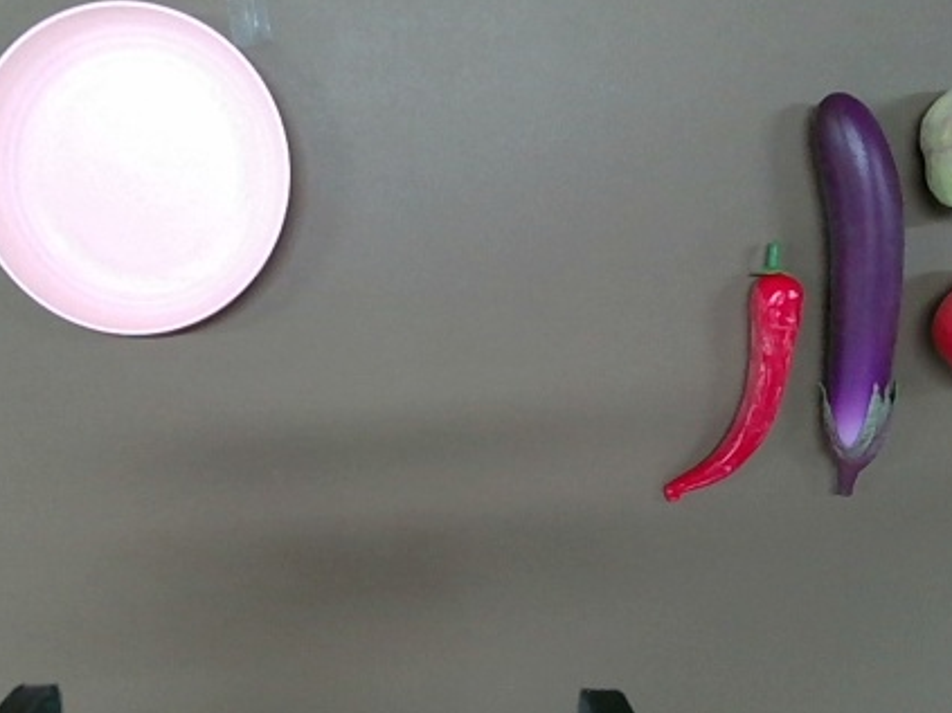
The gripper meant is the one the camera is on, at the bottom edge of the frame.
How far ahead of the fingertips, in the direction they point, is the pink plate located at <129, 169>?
393 millimetres.
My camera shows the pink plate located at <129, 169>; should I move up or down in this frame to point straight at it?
Up.
